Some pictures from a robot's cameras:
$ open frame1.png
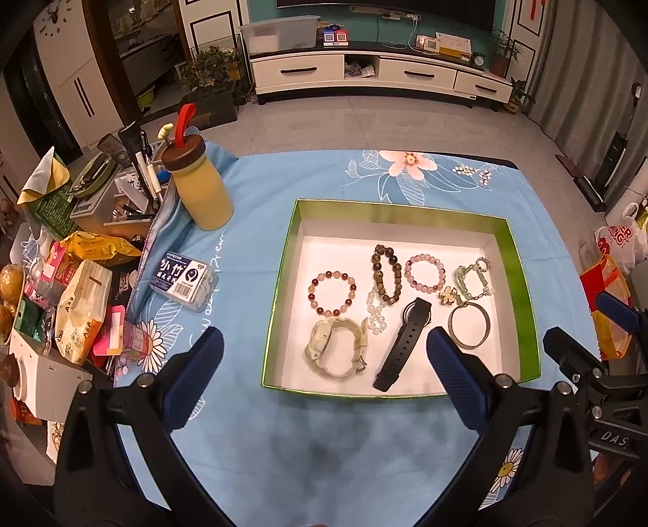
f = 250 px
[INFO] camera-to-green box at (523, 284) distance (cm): 21.9
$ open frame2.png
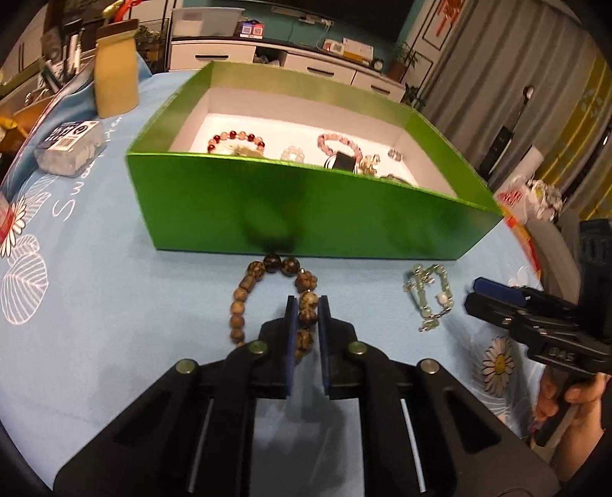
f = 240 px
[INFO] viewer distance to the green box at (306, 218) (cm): 12.8
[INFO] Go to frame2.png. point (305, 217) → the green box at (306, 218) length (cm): 0.1
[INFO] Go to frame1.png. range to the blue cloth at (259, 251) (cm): 33.7
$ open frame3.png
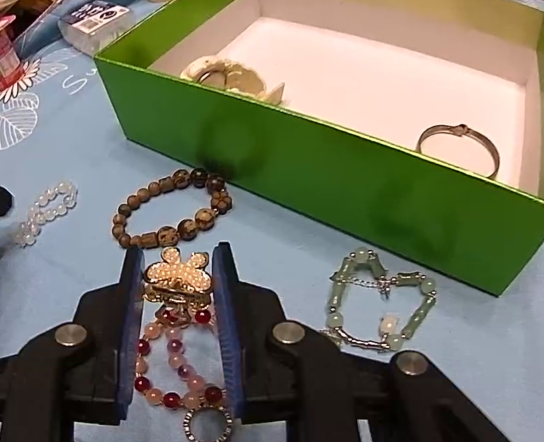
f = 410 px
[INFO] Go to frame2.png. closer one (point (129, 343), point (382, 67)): point (129, 343)
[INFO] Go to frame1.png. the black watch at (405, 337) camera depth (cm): 24.0
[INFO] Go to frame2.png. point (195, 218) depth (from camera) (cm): 11.5
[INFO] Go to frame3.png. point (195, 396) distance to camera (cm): 17.2
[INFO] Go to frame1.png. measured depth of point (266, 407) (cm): 23.3
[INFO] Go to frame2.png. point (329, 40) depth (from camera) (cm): 146.8
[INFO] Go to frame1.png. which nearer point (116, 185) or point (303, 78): point (116, 185)
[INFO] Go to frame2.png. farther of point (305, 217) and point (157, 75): point (157, 75)
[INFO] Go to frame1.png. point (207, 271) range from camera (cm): 29.2
